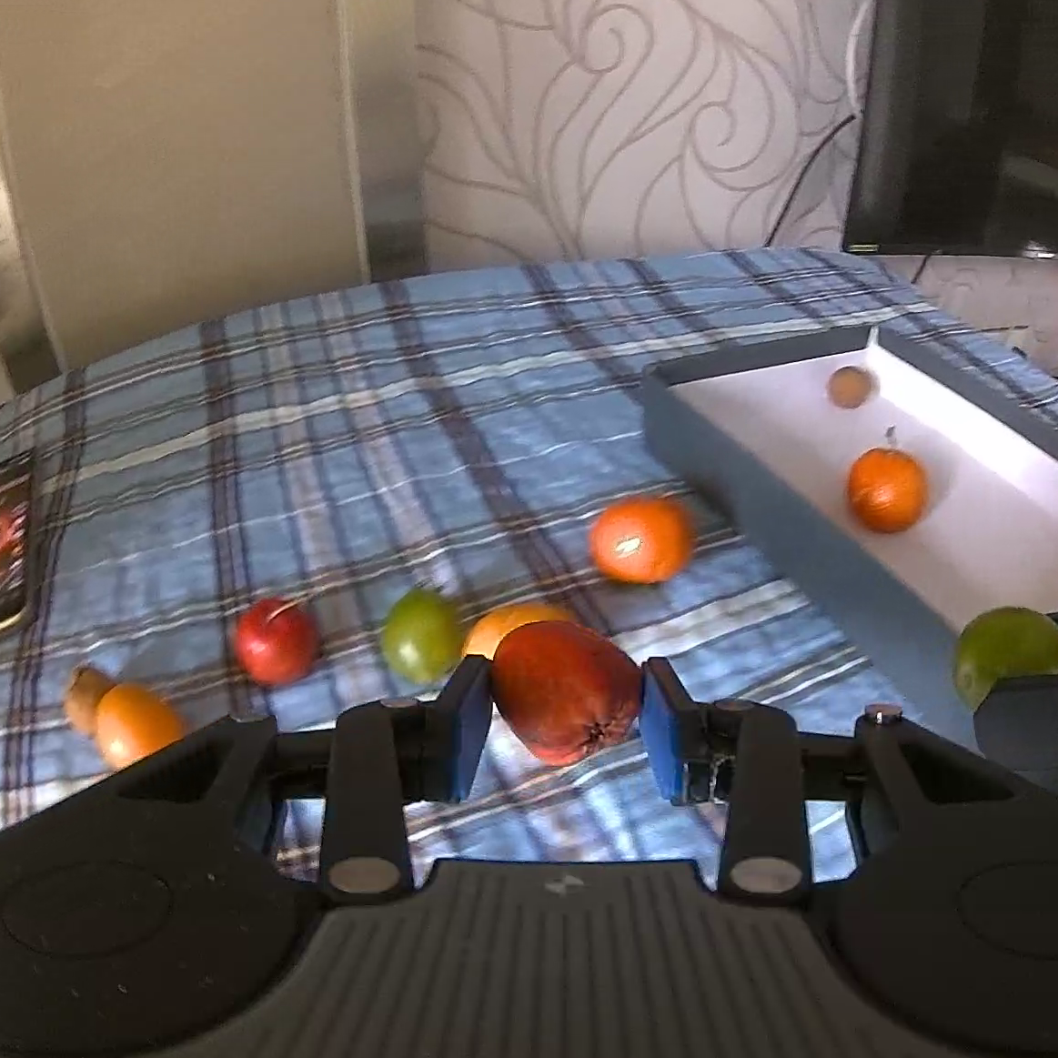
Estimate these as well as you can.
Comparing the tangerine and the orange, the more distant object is the tangerine.
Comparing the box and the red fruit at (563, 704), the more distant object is the box.
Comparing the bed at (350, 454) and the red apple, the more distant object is the bed.
